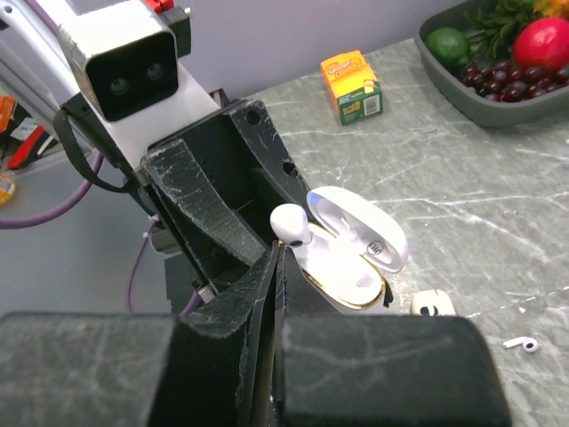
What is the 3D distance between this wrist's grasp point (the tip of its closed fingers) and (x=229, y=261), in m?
0.054

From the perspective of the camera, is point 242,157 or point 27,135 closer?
point 242,157

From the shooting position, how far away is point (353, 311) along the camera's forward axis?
0.445 ft

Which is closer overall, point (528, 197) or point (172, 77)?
point (172, 77)

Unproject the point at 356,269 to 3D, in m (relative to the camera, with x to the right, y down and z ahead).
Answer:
(0.027, 0.024, 0.143)

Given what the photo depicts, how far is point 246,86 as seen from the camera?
712mm

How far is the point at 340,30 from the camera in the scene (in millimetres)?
659

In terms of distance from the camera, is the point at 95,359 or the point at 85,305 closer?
the point at 95,359

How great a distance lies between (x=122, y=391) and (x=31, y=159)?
35.80 inches

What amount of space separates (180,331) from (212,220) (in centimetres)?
13.1

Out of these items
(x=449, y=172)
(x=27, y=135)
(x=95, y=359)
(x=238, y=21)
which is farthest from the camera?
(x=27, y=135)

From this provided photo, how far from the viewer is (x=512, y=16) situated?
537 mm

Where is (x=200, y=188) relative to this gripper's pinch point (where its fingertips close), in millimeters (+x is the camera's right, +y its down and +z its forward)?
(-37, -29, 16)

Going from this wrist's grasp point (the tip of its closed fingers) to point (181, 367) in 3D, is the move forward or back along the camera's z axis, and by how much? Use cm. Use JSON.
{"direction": "back", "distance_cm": 11.4}

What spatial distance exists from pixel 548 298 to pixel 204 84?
65.1cm

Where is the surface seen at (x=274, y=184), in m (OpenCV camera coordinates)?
(-0.008, -0.014, 0.178)

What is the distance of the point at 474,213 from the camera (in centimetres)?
45.3

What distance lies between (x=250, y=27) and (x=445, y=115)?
36.9 cm

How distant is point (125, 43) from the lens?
14.0 centimetres

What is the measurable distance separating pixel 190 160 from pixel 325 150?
1.387 feet

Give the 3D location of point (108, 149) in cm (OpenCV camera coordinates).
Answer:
(-12.0, -4.1, 22.8)

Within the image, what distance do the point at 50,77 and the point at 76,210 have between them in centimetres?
23.2

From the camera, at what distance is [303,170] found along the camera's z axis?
0.558m

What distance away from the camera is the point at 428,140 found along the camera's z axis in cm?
53.1

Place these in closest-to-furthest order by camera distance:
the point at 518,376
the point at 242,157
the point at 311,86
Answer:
the point at 242,157
the point at 518,376
the point at 311,86

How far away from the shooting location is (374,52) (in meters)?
0.669

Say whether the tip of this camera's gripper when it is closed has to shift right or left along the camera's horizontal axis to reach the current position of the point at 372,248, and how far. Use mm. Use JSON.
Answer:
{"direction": "right", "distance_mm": 40}
